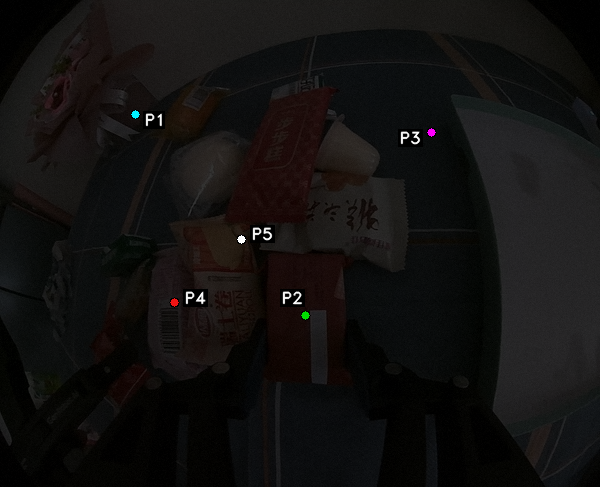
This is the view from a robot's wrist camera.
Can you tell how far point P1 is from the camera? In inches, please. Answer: Depth: 11.8in.
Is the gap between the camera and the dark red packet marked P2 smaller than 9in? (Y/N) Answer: Y
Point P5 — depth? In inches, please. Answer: That's 5.4in.
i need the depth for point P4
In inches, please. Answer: Around 5.3in.
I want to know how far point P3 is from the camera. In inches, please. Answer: About 5.7in from the camera.
